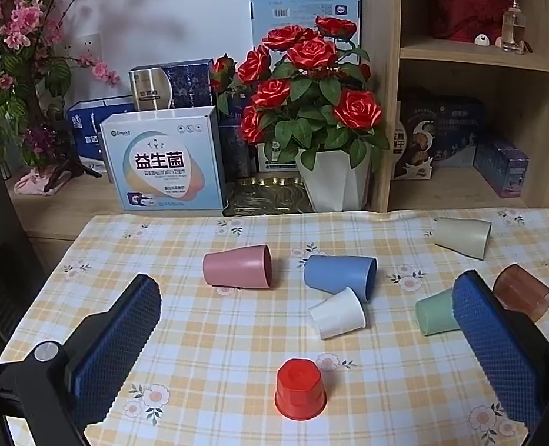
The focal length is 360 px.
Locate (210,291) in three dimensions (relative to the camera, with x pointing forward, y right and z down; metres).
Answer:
(0.602, -0.109, 0.117)

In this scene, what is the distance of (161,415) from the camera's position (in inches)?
16.15

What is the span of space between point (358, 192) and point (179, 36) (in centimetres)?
65.1

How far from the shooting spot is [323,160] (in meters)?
0.68

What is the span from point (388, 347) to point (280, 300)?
186 millimetres

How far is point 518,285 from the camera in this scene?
1.528 feet

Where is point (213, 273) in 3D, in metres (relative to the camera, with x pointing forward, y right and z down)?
(0.583, -0.100, 0.084)

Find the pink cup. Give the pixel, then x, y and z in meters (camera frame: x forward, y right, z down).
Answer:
[238,266], at (0.571, -0.058, 0.069)

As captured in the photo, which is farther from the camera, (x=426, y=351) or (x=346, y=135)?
(x=346, y=135)

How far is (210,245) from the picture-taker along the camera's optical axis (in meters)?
0.70

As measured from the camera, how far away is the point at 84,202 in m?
0.93

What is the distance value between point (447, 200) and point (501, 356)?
0.83 metres

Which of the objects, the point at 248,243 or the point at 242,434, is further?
the point at 248,243

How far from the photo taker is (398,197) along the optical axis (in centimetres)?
85.2

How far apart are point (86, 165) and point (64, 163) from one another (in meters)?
0.08

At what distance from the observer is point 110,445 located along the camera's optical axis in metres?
0.36

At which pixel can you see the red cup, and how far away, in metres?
(299, 388), 0.373 metres

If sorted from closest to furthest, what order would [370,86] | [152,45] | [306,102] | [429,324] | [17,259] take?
[429,324]
[306,102]
[370,86]
[17,259]
[152,45]

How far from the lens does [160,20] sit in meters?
0.86
